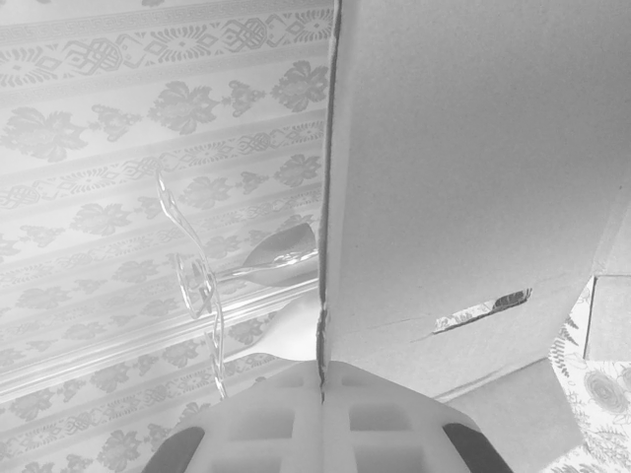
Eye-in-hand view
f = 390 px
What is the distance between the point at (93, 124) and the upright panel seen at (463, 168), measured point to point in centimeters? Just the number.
38.8
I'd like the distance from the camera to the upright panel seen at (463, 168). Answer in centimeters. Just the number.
12.9
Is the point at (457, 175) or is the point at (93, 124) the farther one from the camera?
point at (93, 124)
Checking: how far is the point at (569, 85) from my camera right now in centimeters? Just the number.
13.7
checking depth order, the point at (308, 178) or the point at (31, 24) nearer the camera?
point at (31, 24)
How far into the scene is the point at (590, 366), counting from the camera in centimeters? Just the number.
36.7
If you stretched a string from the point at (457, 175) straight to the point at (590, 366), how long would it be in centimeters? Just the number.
35.2
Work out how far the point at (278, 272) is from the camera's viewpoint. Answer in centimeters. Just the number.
50.6
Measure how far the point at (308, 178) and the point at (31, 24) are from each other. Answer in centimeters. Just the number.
36.7
